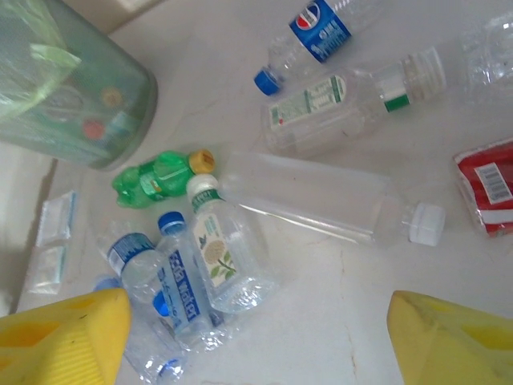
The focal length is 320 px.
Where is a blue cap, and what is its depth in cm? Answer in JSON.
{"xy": [266, 82], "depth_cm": 36.9}
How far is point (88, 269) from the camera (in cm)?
52.0
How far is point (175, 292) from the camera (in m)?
0.320
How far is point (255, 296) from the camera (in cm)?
29.3
